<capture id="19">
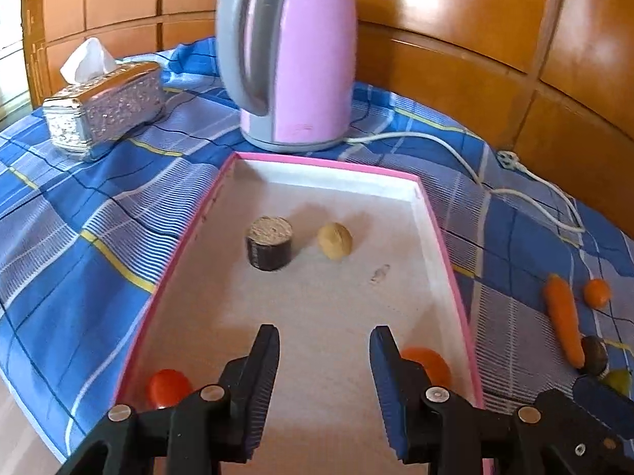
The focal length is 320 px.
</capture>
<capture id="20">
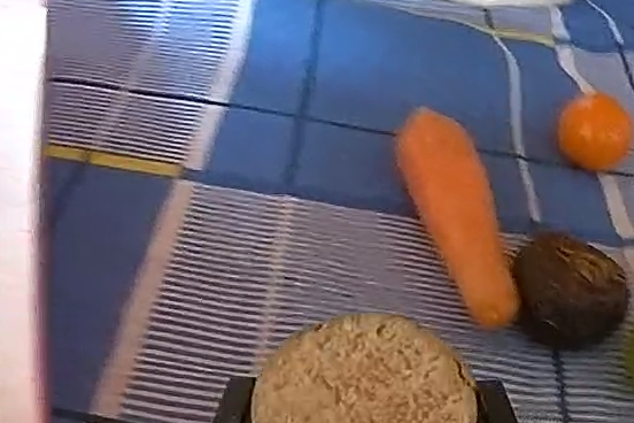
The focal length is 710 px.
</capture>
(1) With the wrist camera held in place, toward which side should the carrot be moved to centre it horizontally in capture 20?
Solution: Left
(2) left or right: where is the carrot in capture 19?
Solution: Right
